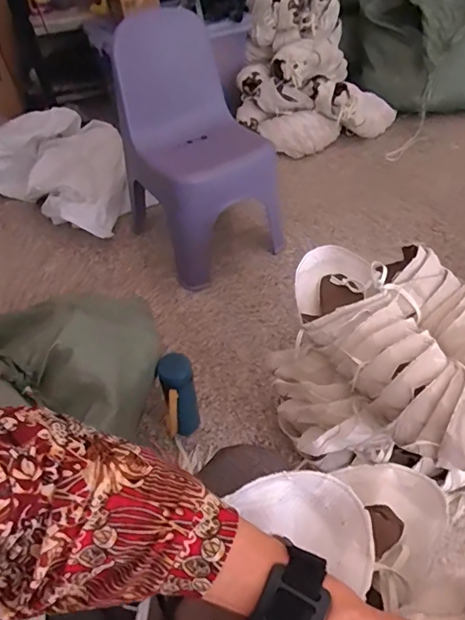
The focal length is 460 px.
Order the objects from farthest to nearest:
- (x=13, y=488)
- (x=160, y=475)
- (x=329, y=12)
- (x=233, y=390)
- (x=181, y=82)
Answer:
1. (x=329, y=12)
2. (x=181, y=82)
3. (x=233, y=390)
4. (x=160, y=475)
5. (x=13, y=488)

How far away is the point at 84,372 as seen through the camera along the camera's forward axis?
72.4 centimetres

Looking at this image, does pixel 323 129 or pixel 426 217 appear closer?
pixel 426 217

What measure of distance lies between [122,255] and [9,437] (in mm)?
1093

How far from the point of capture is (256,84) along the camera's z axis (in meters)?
1.625

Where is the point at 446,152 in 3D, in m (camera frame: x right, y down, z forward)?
(0.777, -0.572, 1.651)

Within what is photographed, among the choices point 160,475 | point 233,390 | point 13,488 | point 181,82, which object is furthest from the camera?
point 181,82

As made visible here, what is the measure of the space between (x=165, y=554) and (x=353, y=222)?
4.263ft

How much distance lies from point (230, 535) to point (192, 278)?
3.266 feet

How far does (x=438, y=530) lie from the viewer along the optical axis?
498 millimetres

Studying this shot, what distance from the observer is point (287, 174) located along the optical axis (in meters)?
1.518

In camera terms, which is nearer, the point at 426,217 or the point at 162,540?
the point at 162,540

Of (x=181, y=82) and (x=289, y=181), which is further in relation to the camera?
(x=289, y=181)

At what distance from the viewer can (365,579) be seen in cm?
34.5

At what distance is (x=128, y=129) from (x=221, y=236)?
426 millimetres

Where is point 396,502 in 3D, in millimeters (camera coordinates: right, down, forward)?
(197, 231, 543)

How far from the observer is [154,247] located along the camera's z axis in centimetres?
137.3

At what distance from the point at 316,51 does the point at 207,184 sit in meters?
0.836

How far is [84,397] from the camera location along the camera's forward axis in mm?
717

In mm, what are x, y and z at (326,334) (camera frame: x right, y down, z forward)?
(153, 40, 740)

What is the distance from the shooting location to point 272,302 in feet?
3.986

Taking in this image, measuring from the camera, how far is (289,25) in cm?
159.3

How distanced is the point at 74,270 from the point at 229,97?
0.869 metres
